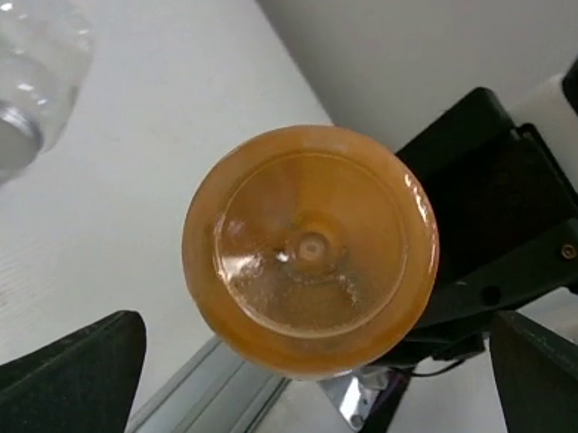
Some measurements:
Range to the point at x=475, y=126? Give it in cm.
23.7cm.
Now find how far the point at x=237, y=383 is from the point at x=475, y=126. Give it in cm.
32.3cm.
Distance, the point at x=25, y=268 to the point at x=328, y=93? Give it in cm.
57.0cm.
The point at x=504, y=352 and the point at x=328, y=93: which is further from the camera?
The point at x=328, y=93.
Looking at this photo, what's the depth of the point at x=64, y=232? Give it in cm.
42.1cm.
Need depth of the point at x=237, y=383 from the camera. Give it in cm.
47.9cm.
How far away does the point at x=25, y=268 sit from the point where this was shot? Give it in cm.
38.8cm.
